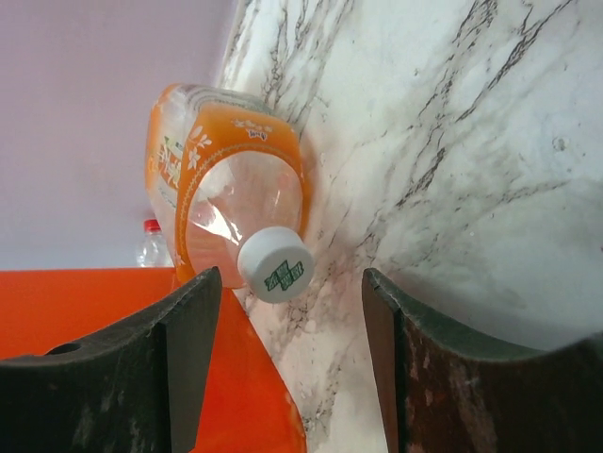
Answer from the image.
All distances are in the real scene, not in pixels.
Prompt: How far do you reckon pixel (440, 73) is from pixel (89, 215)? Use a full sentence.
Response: The estimated distance from pixel (89, 215) to pixel (440, 73) is 57.3 centimetres.

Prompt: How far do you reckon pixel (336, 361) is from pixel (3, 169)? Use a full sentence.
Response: The estimated distance from pixel (3, 169) to pixel (336, 361) is 46.5 centimetres.

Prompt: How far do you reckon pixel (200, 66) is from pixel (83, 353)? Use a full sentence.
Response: The estimated distance from pixel (83, 353) to pixel (200, 66) is 36.2 centimetres.

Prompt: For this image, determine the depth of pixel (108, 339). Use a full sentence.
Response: Pixel (108, 339) appears at a camera distance of 8.2 centimetres.

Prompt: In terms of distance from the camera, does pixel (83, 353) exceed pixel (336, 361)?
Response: no

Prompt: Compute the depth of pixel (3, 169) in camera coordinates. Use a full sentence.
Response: The estimated depth of pixel (3, 169) from the camera is 43.2 centimetres.

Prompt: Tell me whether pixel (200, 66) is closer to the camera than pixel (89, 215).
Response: yes

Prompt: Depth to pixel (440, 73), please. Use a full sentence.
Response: From the viewpoint of this photo, pixel (440, 73) is 12.8 centimetres away.

